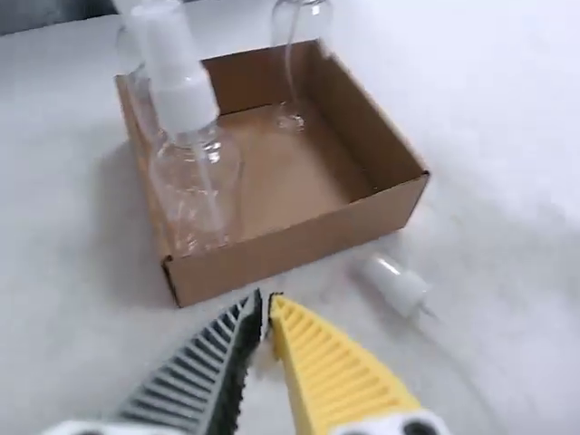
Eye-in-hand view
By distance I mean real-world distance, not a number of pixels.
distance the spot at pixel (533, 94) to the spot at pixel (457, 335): 28 centimeters
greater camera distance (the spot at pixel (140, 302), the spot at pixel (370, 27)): The spot at pixel (370, 27)
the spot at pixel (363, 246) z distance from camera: 31 centimeters
